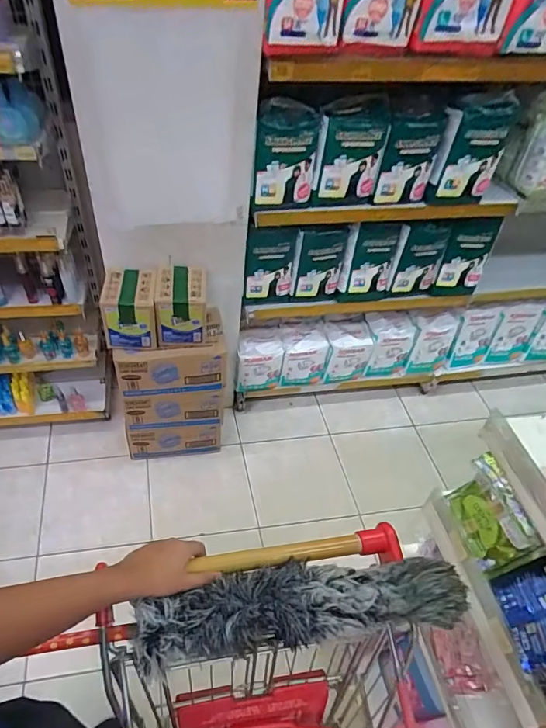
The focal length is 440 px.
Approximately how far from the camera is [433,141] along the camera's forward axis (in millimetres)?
1525

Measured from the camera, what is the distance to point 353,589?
0.53 meters

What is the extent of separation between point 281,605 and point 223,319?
1.36m

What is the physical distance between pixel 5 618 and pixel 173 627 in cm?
19.1

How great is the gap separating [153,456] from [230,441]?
14.39 inches

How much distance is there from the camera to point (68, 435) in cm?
192.0

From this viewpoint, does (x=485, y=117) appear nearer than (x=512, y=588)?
No

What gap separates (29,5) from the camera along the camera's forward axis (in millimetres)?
1444

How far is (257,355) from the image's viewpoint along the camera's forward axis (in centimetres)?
187.5

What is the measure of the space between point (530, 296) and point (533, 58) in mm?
956

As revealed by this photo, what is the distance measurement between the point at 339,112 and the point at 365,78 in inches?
6.60

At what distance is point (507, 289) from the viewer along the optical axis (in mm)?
2059

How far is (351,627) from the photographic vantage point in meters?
0.52

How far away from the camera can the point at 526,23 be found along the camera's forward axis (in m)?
1.37

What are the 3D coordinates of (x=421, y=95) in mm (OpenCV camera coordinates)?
(441, -794, 1595)

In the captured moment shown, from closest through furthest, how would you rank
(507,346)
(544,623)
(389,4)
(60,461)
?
(544,623), (389,4), (60,461), (507,346)

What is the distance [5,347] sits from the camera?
1715 millimetres

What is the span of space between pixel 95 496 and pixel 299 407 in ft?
3.34

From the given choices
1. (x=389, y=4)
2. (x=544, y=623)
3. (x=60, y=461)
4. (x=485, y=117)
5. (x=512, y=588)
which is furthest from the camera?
(x=60, y=461)

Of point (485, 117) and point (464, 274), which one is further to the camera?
point (464, 274)

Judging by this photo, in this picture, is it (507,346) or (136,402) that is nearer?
(136,402)

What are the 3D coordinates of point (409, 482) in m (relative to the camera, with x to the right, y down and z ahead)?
(0.573, 0.523, 1.903)

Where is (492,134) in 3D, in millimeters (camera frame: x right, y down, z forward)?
(642, -654, 1550)
